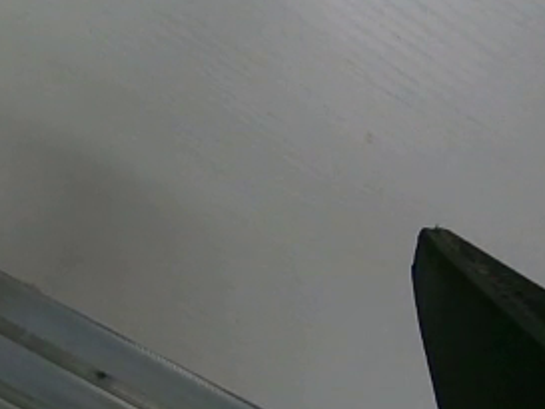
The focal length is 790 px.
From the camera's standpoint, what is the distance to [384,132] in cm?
33.3

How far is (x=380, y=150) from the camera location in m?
0.335

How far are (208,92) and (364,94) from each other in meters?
0.065

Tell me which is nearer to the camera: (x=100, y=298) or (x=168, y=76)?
(x=168, y=76)

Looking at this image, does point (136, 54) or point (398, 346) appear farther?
point (398, 346)

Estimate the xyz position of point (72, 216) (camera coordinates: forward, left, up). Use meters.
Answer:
(0.334, 0.086, -0.005)

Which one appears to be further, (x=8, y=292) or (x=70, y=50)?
(x=8, y=292)

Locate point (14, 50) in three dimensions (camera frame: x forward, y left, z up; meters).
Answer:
(0.311, 0.105, 0.063)

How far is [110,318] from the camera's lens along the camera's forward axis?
13.78 inches

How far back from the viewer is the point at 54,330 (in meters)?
0.350

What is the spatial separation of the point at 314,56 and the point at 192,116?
0.056m

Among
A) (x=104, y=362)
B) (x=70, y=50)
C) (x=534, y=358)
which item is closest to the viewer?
(x=534, y=358)

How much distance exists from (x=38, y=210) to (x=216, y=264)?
3.16 inches

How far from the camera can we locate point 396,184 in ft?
1.117

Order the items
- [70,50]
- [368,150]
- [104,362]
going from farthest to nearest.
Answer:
[104,362] > [368,150] > [70,50]

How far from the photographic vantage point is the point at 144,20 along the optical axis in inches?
12.27

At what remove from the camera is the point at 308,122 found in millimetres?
329

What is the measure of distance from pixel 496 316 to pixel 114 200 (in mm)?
246

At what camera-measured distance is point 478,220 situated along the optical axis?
1.142 ft

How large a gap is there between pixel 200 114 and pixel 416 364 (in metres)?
0.151

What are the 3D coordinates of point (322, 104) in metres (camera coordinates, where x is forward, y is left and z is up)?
(0.328, -0.020, 0.042)

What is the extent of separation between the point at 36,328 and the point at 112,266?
0.152ft

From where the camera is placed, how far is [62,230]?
0.335 m
